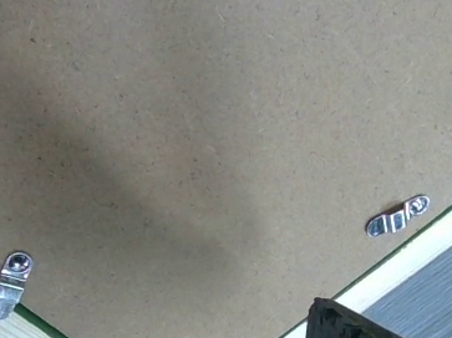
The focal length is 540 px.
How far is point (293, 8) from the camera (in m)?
0.14
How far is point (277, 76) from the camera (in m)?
0.15
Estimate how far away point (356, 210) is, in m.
0.18
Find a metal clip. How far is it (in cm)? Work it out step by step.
Position in the image: (391, 221)
Endpoints: (368, 234), (428, 202)
Size in pixels = sqrt((428 - 368)^2 + (234 - 202)^2) = 68 px
Real size: about 2.3 cm
Depth = focal length * real size / size in pixels = 540 * 2.3 / 68 = 18.3 cm
